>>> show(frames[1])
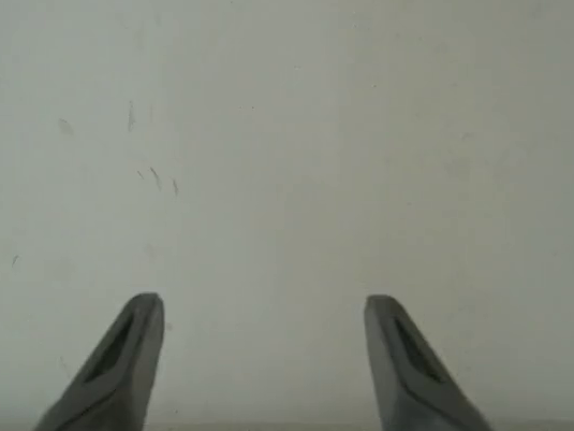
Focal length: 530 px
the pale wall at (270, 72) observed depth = 18.3 inches
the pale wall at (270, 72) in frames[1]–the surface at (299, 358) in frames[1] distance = 11.2 inches
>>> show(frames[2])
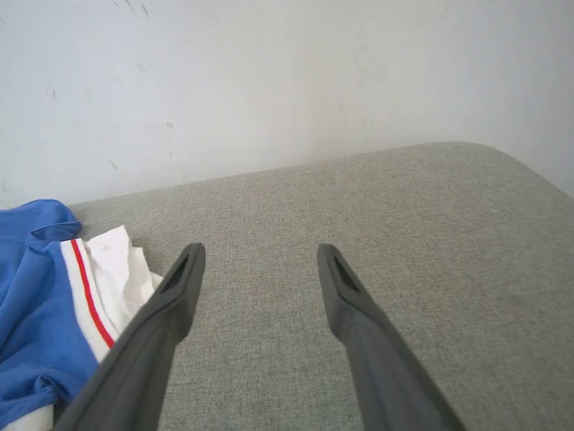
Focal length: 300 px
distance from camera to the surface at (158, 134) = 17.8 inches
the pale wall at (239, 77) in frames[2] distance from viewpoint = 16.2 inches
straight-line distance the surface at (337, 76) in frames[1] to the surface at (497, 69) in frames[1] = 5.3 inches
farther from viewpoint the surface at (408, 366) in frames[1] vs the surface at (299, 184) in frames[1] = The surface at (299, 184) in frames[1]
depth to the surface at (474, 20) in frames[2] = 15.4 inches
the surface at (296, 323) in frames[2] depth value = 7.8 inches
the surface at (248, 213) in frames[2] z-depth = 11.8 inches
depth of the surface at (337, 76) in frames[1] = 18.2 inches
